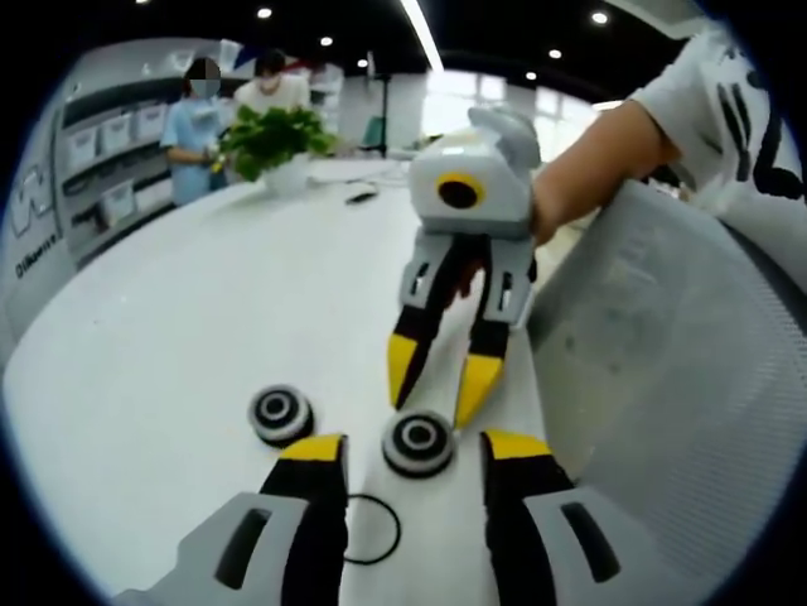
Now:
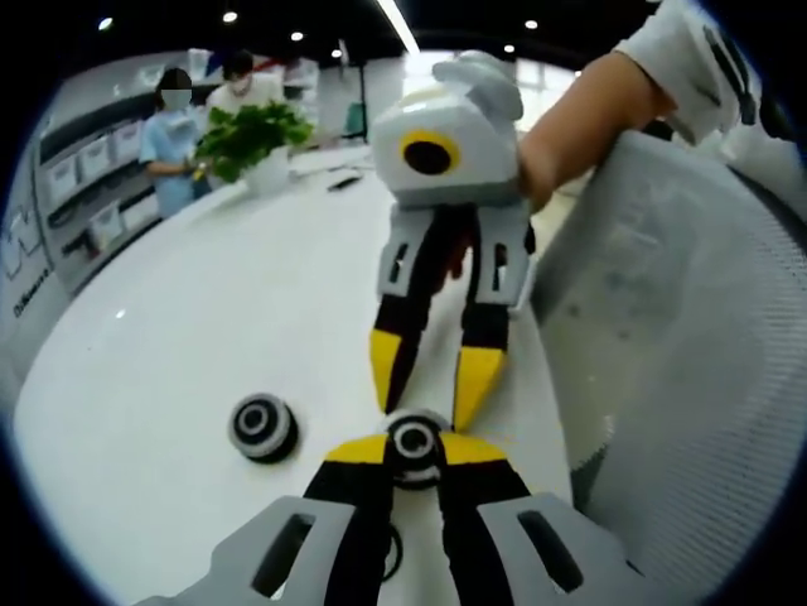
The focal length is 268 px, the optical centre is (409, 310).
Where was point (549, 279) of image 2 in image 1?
[545, 309]
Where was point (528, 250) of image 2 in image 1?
[531, 279]
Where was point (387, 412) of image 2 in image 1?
[397, 409]
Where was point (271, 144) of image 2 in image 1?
[294, 149]
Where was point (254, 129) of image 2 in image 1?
[280, 132]
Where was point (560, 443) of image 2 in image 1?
hidden
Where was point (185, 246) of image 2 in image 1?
[202, 237]
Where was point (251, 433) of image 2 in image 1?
[272, 419]
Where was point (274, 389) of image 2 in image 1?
[292, 381]
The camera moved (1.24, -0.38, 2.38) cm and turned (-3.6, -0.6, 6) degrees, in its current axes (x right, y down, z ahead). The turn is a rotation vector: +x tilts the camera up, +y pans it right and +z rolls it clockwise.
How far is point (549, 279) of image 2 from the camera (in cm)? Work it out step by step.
Match in image 1: (545, 309)
Lens distortion: too large to triangulate
Depth by eye ≈ 24.3 cm
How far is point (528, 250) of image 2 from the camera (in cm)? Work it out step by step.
Match in image 1: (531, 279)
Lens distortion: too large to triangulate
Depth by eye ≈ 13.5 cm
